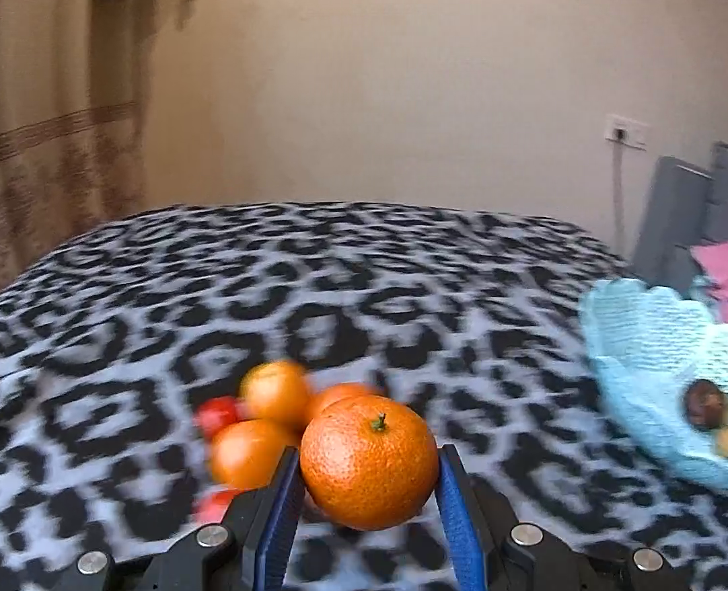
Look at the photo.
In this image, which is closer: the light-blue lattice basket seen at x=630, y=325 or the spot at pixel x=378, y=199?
the light-blue lattice basket seen at x=630, y=325
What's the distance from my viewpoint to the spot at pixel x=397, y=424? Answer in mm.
106 mm
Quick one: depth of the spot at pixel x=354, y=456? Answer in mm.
98 mm
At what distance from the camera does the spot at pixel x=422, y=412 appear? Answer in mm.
241 mm
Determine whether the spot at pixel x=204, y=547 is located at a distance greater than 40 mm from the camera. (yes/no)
yes
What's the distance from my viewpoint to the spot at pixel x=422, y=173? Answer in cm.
118.8 cm
